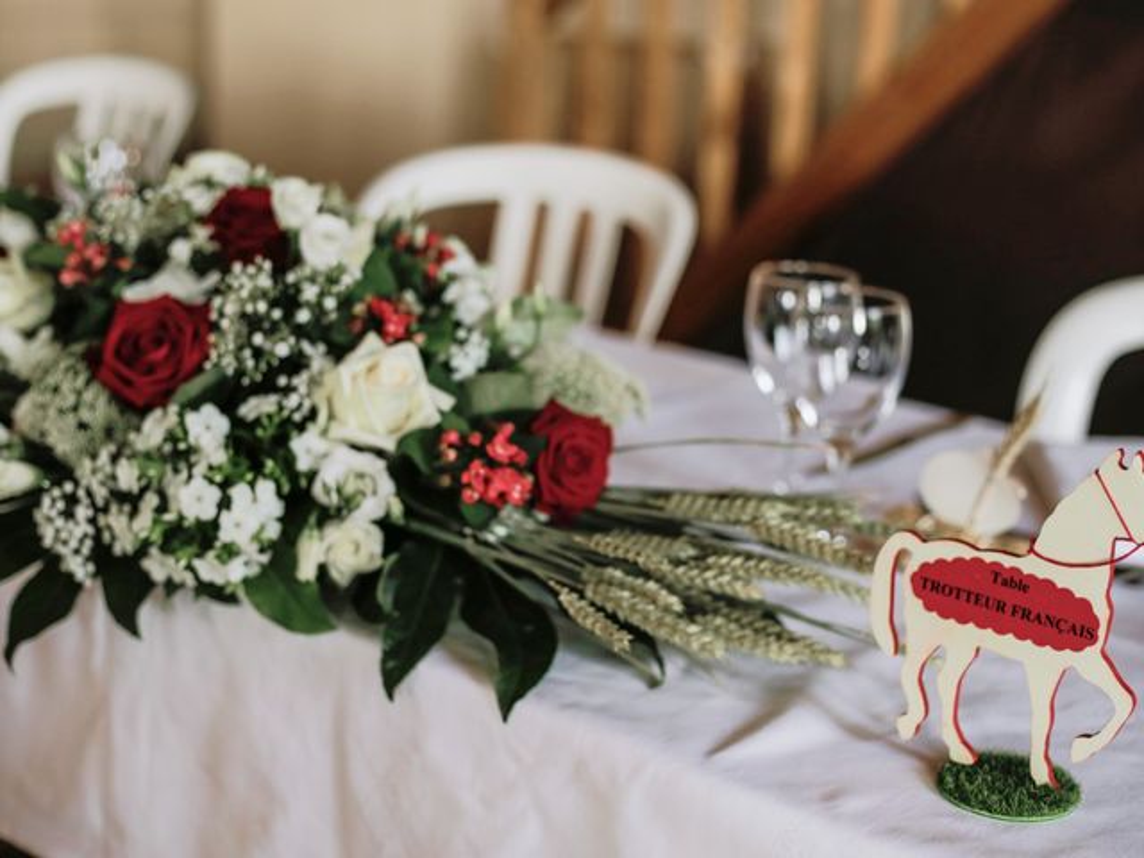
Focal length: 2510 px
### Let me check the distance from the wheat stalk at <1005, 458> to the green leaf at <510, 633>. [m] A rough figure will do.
0.3 metres

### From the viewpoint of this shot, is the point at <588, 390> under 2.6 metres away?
yes

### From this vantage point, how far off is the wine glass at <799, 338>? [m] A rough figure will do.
1.9 metres

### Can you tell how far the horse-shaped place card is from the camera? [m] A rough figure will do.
1.4 metres

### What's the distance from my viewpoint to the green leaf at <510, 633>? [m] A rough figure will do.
1.5 metres

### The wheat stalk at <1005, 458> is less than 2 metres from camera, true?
yes

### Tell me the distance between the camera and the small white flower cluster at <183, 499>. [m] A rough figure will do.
1.6 metres

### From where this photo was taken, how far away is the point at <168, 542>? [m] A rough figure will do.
1.6 metres

